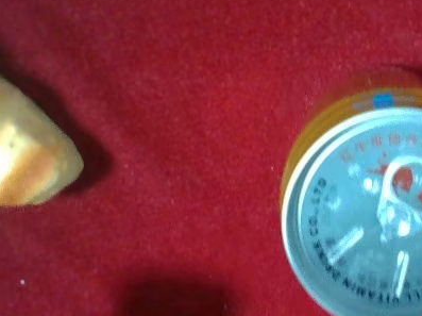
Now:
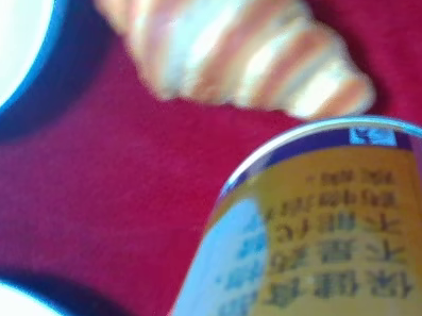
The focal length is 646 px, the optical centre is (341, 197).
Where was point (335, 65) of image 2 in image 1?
[0, 131]
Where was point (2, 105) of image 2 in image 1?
out of view
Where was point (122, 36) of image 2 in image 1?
out of view
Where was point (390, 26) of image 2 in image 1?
[82, 64]
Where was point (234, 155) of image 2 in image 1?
out of view
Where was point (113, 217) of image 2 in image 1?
out of view
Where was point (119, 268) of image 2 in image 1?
out of view
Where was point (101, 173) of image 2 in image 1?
out of view
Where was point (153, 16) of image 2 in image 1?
out of view
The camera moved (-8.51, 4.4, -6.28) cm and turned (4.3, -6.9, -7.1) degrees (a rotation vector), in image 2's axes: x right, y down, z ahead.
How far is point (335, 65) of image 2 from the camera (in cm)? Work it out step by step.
In image 1: (0, 131)
Lens distortion: too large to triangulate
Depth by eye ≈ 30.6 cm
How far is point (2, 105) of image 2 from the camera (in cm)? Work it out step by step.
In image 1: out of view, so can't triangulate
Depth by eye ≈ 33.0 cm
